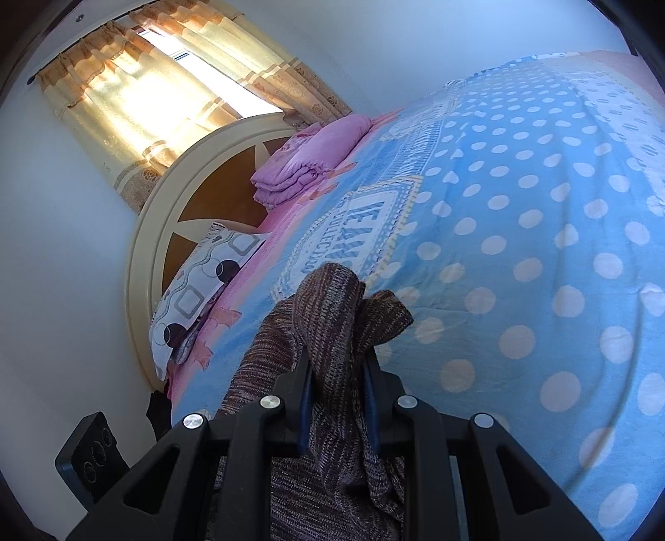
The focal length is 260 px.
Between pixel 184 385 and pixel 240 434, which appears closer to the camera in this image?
pixel 240 434

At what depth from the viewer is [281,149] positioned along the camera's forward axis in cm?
114.7

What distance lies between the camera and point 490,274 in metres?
0.213

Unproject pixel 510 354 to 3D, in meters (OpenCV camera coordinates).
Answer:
(0.133, 0.052, 0.156)

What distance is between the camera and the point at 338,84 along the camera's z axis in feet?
5.180

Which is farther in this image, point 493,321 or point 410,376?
point 410,376

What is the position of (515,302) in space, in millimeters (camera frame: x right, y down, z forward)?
(153, 14, 177)

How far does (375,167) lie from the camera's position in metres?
0.600

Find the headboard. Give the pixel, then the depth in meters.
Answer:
[166, 217], 0.916 meters

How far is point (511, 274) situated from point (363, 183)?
17.78 inches

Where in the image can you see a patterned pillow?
(200, 291)

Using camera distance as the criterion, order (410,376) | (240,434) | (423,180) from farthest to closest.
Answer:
1. (423,180)
2. (410,376)
3. (240,434)

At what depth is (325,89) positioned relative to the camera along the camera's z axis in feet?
4.590

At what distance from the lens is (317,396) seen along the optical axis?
0.322 feet

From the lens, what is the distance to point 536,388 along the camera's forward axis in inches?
4.88

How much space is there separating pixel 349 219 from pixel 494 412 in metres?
0.425

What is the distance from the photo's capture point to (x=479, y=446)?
0.049 metres

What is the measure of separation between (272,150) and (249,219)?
0.419 meters

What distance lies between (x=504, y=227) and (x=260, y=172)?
43.65 inches
